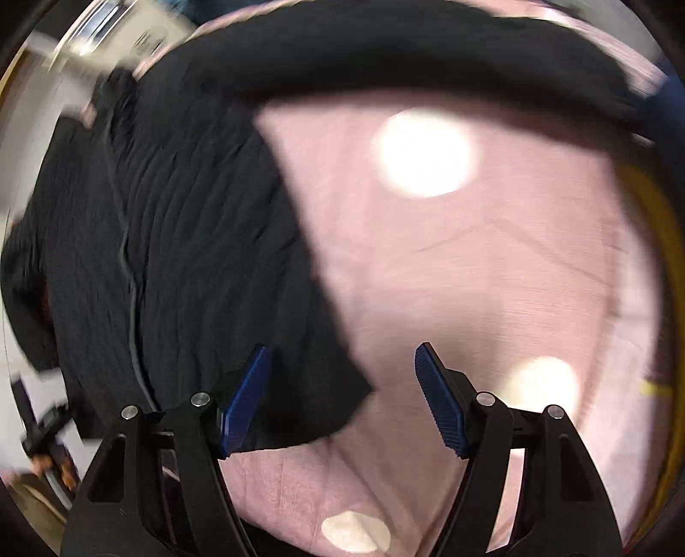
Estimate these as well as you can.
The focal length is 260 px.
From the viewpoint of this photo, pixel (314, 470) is 0.166m away.
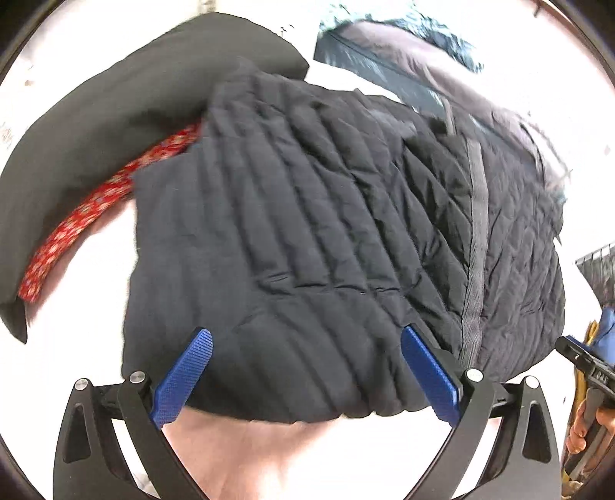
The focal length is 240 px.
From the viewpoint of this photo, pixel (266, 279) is 0.152m away.
